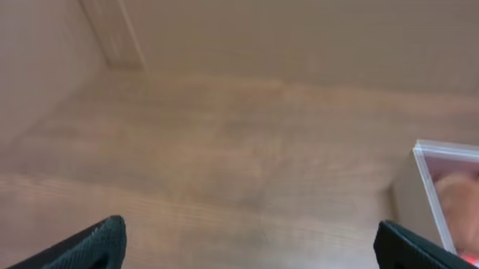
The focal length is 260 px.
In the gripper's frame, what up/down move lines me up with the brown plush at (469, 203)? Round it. down 5 inches
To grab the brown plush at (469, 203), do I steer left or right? right
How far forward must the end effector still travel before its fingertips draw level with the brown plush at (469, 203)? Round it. approx. 6 inches
